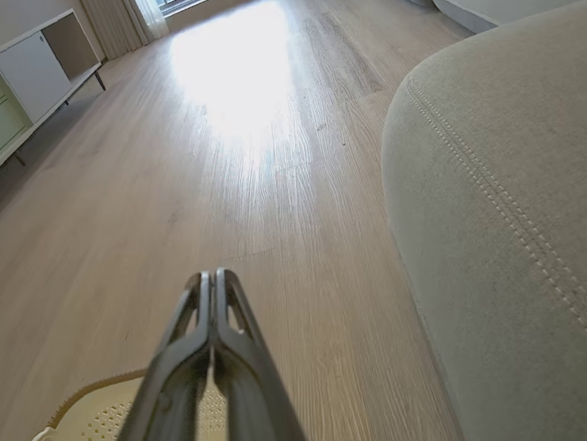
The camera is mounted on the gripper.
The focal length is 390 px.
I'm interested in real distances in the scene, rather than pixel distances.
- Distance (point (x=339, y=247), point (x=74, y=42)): 216.4 cm
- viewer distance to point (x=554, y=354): 23.5 cm
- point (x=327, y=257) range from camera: 76.3 cm
